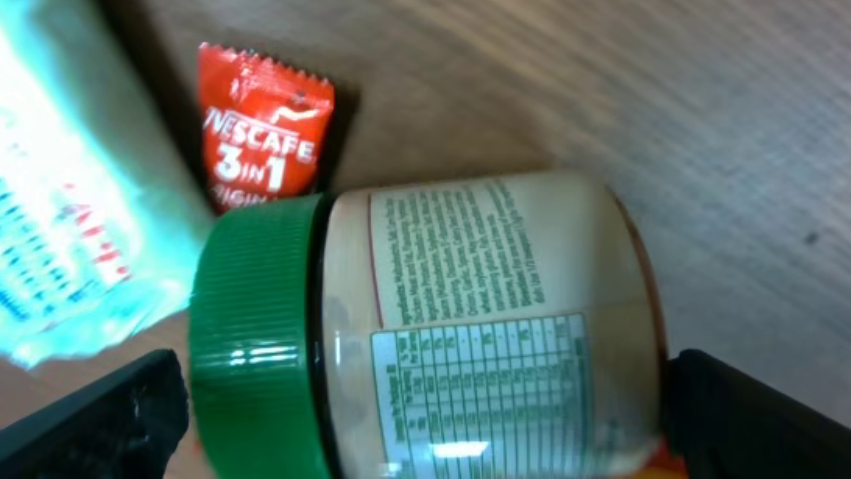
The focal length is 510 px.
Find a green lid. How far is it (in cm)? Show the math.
Pixel: (250, 376)
Edge pixels: (189, 341), (306, 337)
Size in pixels = sqrt((306 - 189)**2 + (341 - 337)**2) = 117 px
Physical size ~ 2.1 cm
Distance = focal length * physical size / size in pixels = 510 * 2.1 / 117 = 9.2 cm
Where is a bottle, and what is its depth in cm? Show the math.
Pixel: (426, 329)
Edge pixels: (190, 333), (659, 321)
Size in pixels = sqrt((659 - 190)**2 + (333 - 321)**2) = 469 px
Physical size ~ 8.3 cm
Distance = focal length * physical size / size in pixels = 510 * 8.3 / 469 = 9.0 cm
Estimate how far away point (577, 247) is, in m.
0.093
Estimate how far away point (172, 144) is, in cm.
12.4
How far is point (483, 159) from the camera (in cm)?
13.5
